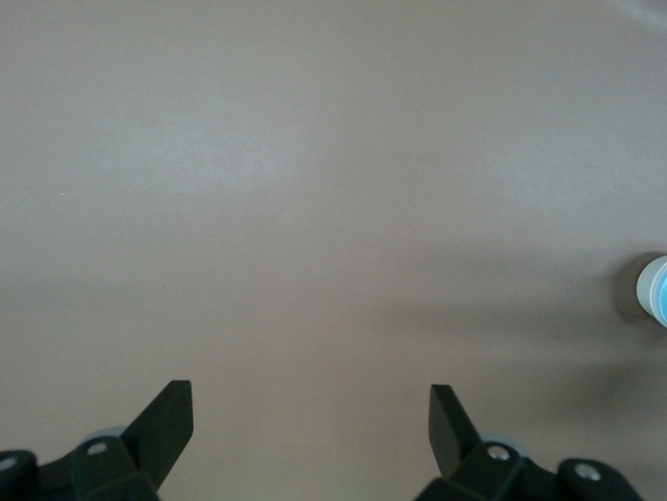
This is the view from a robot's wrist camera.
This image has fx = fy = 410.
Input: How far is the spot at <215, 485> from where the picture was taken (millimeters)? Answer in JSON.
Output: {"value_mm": 662}
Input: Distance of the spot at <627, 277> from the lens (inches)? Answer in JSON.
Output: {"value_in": 24.0}
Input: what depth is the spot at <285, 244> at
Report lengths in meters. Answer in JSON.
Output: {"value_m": 0.616}
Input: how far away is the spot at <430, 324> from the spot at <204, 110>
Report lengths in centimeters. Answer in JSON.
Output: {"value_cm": 46.9}
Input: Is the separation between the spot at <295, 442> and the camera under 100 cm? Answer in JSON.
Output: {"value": true}
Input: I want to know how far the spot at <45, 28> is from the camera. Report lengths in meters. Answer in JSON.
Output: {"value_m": 0.588}
